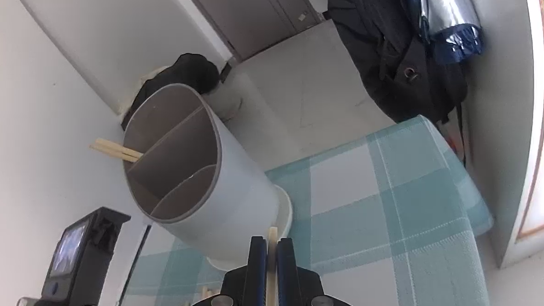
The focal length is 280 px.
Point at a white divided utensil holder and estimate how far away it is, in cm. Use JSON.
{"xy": [194, 182], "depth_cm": 23.5}
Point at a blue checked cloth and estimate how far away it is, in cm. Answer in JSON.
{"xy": [388, 211], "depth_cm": 23.7}
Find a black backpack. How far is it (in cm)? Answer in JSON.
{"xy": [406, 82], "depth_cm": 33.9}
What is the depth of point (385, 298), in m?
0.186
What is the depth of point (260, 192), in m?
0.259
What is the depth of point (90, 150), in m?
1.049
